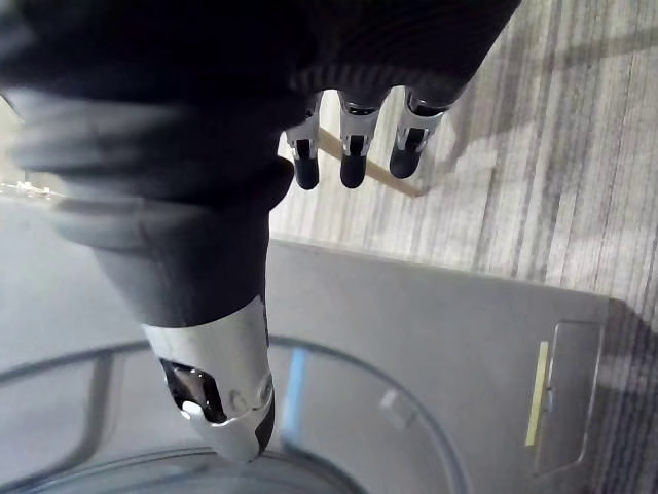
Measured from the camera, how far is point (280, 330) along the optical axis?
0.544 ft

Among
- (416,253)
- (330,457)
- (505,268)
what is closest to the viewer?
(330,457)

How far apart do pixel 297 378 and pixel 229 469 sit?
0.06 m

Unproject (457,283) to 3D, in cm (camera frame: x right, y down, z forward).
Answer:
(9.7, 1.7, 22.2)

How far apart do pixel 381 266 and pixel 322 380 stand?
77 mm

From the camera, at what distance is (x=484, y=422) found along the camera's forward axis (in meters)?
0.25

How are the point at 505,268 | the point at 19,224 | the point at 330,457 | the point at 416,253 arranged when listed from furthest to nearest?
the point at 416,253
the point at 505,268
the point at 330,457
the point at 19,224

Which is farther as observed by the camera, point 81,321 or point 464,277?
point 464,277

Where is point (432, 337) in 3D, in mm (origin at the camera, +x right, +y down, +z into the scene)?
(77, 54, 215)

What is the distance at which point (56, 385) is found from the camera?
0.13m

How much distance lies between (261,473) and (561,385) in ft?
0.94

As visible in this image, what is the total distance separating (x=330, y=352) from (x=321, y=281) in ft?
0.14

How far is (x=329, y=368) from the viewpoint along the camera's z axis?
183 millimetres

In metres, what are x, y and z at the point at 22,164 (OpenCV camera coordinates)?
(-0.041, -0.013, 0.042)

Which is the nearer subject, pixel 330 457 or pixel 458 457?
pixel 330 457

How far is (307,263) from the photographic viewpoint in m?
0.17

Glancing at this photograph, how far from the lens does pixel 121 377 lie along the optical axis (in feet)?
0.45

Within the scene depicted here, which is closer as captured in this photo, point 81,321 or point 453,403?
point 81,321

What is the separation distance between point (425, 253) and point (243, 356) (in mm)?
542

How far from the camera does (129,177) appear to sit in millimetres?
40

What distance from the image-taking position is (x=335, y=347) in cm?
18.2

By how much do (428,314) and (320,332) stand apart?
82mm

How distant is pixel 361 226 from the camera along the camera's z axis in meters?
0.73
